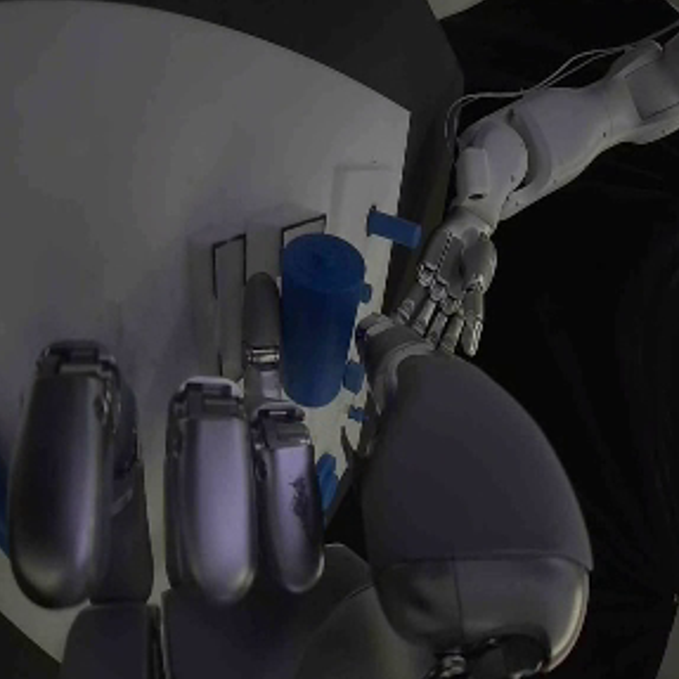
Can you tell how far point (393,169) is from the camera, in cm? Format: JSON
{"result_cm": 29.8}
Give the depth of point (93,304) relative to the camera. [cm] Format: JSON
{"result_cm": 8.1}
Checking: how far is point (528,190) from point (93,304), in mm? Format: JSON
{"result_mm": 473}
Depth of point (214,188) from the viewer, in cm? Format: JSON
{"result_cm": 11.6}
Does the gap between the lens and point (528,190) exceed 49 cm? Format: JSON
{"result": false}
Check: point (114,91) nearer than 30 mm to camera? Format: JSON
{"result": false}
